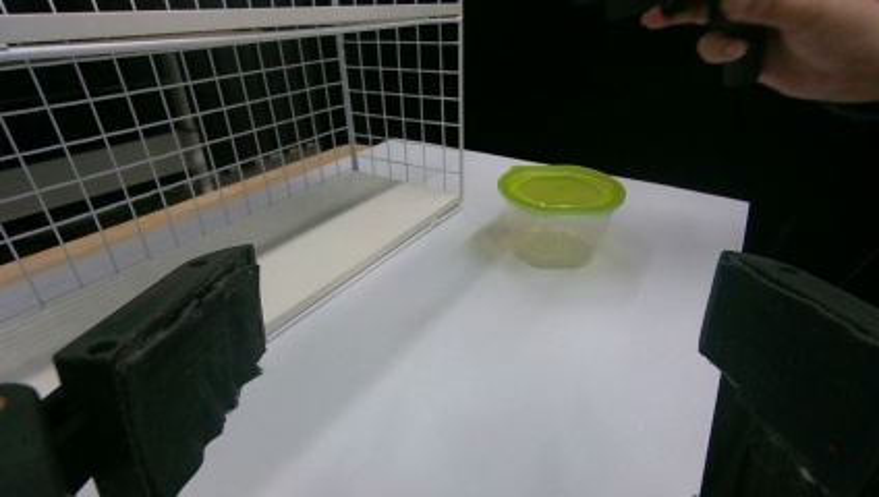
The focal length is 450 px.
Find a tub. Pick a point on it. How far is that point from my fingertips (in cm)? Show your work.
Where the fingertips would meet: at (478, 278), depth ~ 11.4 cm
Tub: at (560, 216), depth ~ 34.5 cm
Ahead = object depth - fingertip depth = 34.5 - 11.4 = 23.1 cm
Right of the fingertips ~ 8.3 cm
Down from the fingertips ~ -3.2 cm
Straight-line distance = sqrt(ahead**2 + right**2 + down**2) = sqrt(23.1**2 + 8.3**2 + (-3.2)**2) = 24.8 cm
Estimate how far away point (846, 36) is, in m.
0.269
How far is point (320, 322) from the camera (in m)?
0.326
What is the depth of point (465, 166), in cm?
60.9
